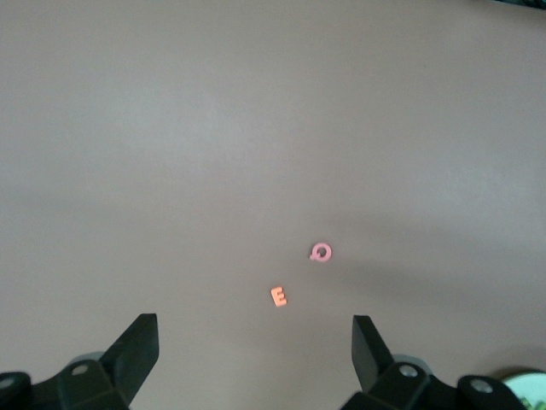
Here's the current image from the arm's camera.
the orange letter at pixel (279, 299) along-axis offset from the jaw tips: 422mm
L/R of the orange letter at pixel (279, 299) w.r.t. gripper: right
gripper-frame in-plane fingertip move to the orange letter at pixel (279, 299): 16mm to the right; 139mm down
